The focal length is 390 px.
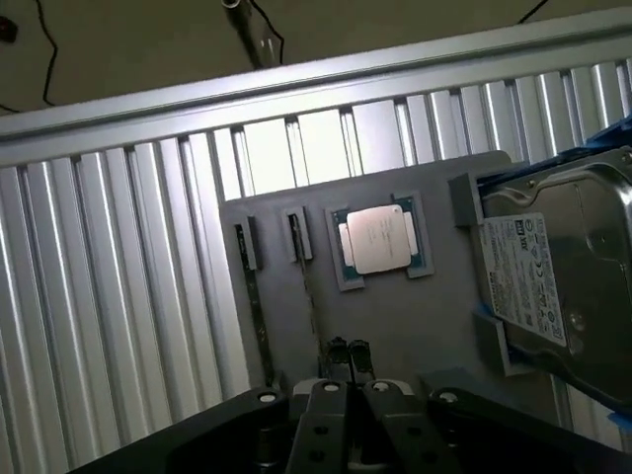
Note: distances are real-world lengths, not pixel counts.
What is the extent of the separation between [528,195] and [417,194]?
0.08 metres

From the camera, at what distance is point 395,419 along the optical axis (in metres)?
0.09

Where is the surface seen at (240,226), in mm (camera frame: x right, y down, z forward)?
(-49, -10, 253)

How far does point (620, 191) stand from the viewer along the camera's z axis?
127 millimetres

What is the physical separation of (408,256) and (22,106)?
4.320 feet

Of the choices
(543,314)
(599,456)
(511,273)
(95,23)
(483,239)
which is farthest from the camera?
(95,23)

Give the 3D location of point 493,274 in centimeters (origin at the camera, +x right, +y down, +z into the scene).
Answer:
(10.8, 2.0, 23.5)

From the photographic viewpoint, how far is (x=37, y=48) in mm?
1115

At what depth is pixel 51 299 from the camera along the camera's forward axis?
0.28 metres

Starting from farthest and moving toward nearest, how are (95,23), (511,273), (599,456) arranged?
(95,23) > (511,273) > (599,456)

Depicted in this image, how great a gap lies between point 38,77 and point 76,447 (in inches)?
48.02

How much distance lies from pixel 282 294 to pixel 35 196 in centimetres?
19.6

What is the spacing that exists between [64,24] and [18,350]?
3.957 feet

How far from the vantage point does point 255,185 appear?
27.8 cm

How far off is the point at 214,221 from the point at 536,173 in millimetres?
203

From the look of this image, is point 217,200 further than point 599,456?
Yes

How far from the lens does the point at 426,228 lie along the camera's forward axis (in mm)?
259

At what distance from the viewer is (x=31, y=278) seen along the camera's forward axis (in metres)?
0.28

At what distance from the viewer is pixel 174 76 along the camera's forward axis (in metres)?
1.09

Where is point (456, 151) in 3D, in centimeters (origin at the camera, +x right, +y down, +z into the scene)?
(10.1, -6.4, 27.6)

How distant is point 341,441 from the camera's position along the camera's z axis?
7.9cm

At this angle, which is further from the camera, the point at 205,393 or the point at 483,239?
the point at 205,393

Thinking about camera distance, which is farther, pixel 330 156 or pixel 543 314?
pixel 330 156
